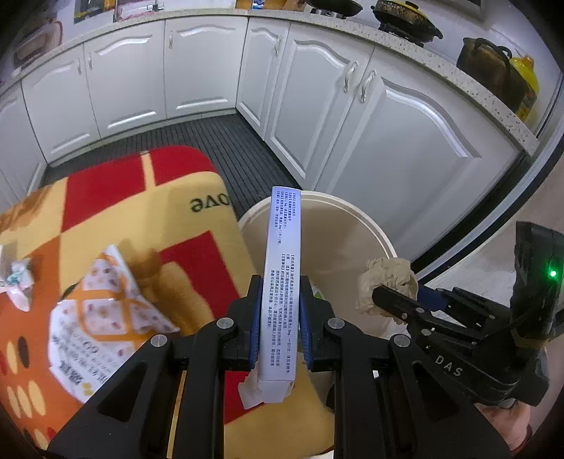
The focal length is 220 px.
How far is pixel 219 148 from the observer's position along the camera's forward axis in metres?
1.081

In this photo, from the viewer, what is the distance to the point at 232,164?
1021mm

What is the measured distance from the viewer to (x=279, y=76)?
78.1 cm

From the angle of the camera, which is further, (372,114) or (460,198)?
(372,114)

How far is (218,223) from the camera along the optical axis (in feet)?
0.688

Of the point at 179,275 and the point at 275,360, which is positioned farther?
the point at 179,275

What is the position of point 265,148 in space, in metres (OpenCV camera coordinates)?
(-0.069, -0.455, 1.138)

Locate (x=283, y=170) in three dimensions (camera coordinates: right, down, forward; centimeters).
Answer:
(2.7, -30.1, 105.4)

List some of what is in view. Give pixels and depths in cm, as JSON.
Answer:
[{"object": "paper wad", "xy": [386, 282], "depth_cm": 16.1}, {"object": "printed snack wrapper", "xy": [102, 311], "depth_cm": 10.2}, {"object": "cream trash bin", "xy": [367, 219], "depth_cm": 34.9}]

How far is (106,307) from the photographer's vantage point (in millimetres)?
105

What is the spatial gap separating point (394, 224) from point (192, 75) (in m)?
1.268

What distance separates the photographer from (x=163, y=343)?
0.206 ft

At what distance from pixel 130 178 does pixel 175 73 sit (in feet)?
3.692

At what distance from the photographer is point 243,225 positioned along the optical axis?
0.292m

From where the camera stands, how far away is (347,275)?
42.6 centimetres

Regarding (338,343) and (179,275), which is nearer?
(338,343)

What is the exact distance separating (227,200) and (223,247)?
63 mm

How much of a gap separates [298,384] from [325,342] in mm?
106
